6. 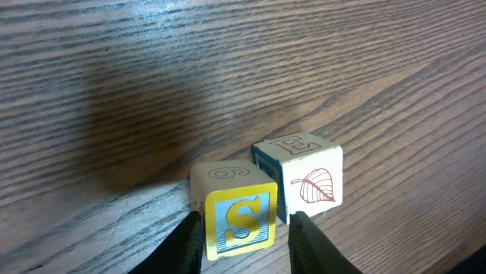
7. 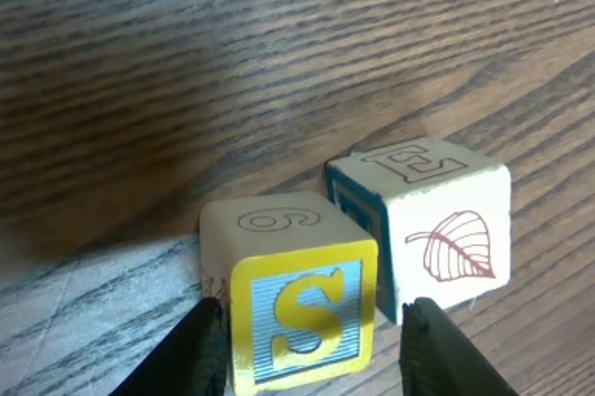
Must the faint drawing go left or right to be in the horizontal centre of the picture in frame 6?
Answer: left
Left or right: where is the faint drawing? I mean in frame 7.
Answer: right
